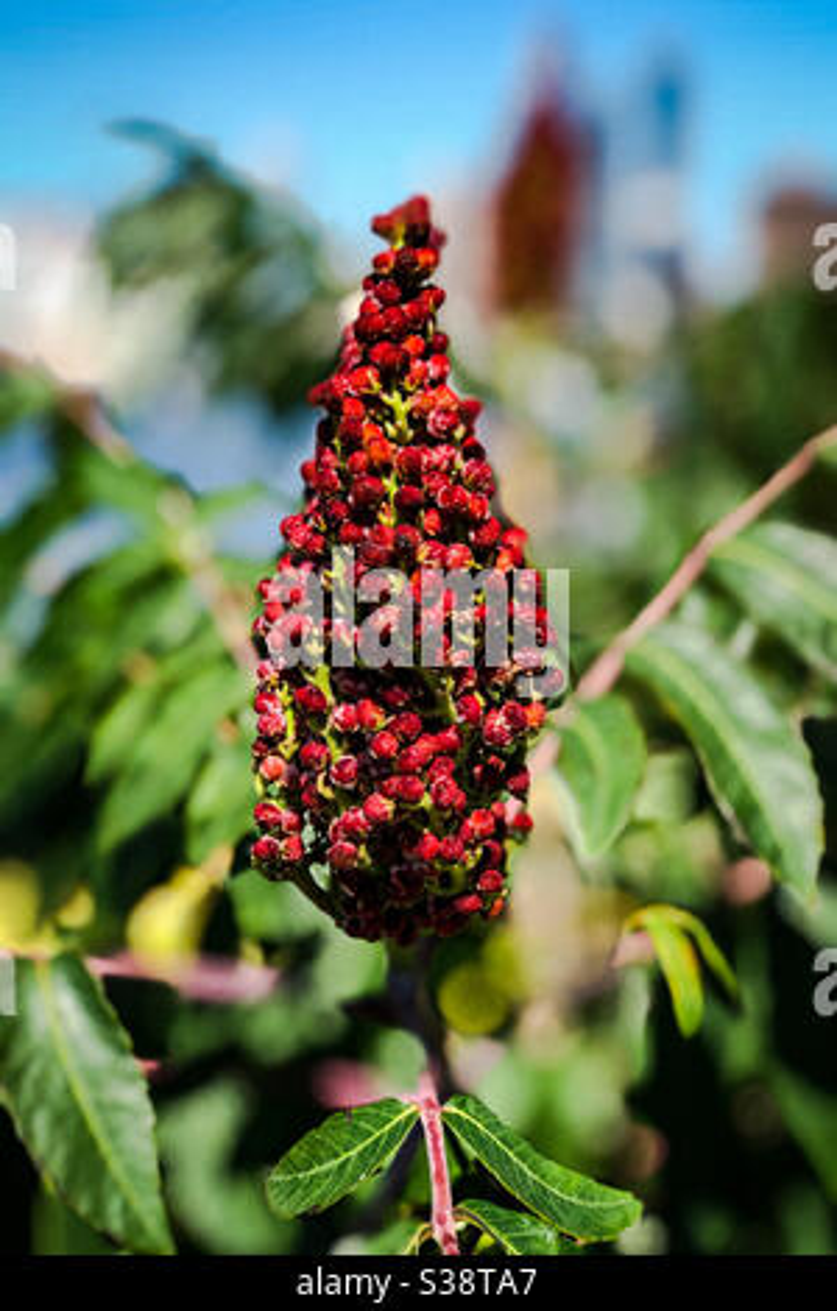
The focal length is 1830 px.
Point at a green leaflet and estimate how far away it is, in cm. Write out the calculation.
Location: (740, 748)
Opposite edges: (662, 626), (816, 877)
Span in the image = √((816 − 662)² + (877 − 626)²) = 294 px
True span ≈ 6.5 cm
Depth = focal length × true span / span in the image = 1830 × 6.5 / 294 = 40.5 cm
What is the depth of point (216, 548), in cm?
52.9
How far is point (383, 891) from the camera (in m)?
0.380
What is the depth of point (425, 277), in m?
0.370
